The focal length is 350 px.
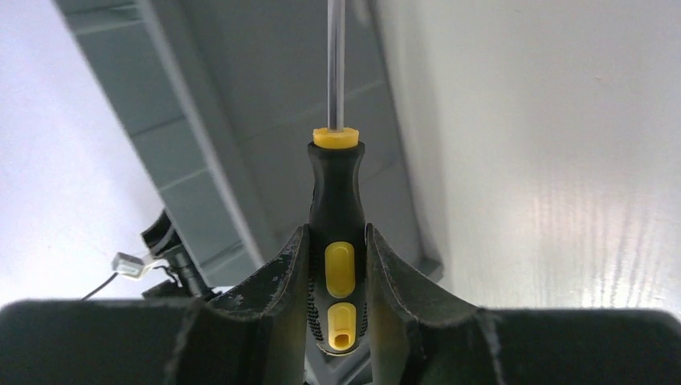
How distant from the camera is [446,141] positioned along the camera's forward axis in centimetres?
27.5

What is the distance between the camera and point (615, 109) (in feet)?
0.600

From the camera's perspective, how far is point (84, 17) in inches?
13.88

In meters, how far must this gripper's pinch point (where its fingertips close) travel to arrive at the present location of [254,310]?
0.084

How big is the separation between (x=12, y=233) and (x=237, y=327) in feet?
3.058

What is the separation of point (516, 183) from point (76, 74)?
0.863 metres

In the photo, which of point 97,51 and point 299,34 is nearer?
point 299,34

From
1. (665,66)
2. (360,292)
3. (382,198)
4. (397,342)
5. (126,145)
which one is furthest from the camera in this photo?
(126,145)

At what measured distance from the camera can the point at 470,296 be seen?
341mm

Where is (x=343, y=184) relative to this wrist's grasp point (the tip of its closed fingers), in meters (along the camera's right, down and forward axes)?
(0.002, -0.020, -0.022)

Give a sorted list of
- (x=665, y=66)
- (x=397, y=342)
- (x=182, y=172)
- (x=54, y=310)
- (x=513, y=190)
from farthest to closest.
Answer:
(x=182, y=172) > (x=513, y=190) > (x=665, y=66) > (x=397, y=342) > (x=54, y=310)

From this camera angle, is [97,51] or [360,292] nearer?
[360,292]

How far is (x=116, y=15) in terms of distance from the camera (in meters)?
0.368

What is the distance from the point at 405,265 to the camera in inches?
3.90

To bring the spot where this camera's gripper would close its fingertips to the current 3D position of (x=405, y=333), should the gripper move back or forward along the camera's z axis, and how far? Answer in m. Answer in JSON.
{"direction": "back", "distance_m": 0.095}

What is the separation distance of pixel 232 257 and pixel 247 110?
0.357 metres

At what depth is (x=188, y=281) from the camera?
2.053ft

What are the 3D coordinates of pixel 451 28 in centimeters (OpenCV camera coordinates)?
(7.2, -10.9, 22.8)

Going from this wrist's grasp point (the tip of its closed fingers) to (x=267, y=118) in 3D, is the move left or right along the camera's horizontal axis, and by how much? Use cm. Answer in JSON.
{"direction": "left", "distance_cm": 4.4}

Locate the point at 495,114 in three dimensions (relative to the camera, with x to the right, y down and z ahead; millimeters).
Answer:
(103, -53, 234)

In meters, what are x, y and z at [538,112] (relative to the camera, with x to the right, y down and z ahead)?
(0.121, -0.050, 0.213)

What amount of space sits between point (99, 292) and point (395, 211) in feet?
2.729

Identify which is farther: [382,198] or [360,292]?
[382,198]

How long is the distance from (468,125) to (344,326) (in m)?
0.177

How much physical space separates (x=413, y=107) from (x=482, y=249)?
0.137 meters

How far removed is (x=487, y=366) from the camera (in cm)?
3.4

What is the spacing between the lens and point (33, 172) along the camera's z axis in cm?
70.1
